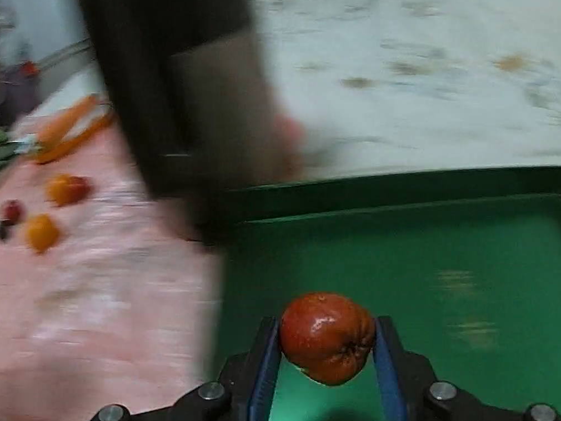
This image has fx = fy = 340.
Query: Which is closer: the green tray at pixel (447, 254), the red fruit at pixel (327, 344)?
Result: red fruit
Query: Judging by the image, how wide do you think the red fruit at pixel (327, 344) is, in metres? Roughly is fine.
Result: 0.03
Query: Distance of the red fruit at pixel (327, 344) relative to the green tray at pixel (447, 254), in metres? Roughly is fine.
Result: 0.16
